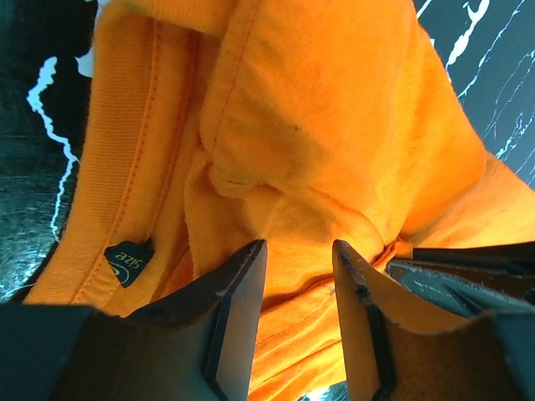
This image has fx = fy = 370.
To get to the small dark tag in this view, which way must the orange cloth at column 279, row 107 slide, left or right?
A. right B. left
B
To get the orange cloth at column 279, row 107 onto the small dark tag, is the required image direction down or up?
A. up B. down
B
